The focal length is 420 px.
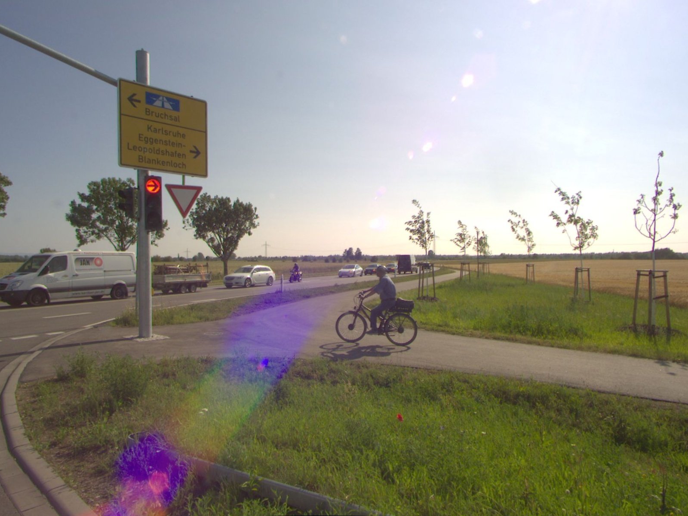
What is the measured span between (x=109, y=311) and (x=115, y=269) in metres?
6.69

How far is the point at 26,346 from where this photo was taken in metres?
7.66

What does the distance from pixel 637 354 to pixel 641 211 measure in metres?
5.48

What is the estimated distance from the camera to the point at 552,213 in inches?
913

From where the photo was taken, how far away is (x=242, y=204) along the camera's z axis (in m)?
47.9

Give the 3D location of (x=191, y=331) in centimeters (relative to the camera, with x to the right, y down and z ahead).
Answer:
(-380, 176, 1019)

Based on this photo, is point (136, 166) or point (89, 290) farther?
point (89, 290)

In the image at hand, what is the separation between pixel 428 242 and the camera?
21665 millimetres

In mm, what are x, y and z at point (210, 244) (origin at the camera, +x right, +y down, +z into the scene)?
(-16077, -1552, 49693)

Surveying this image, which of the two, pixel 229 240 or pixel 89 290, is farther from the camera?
pixel 229 240

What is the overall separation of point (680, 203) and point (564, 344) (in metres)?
6.09

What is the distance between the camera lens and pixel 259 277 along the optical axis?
30184mm

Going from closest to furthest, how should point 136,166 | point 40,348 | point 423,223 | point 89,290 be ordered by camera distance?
point 40,348 → point 136,166 → point 89,290 → point 423,223

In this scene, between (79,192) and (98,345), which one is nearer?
(98,345)

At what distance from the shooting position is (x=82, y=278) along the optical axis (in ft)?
60.1

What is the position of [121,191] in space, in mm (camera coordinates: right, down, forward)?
(-19440, -5638, 35840)

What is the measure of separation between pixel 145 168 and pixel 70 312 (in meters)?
8.03

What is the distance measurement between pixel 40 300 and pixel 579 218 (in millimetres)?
24771

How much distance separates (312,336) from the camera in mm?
10155

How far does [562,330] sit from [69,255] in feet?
62.5

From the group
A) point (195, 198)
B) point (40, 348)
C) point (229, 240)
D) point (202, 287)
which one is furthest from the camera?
point (229, 240)

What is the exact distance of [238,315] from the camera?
14.3m

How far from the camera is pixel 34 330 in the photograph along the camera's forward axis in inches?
382
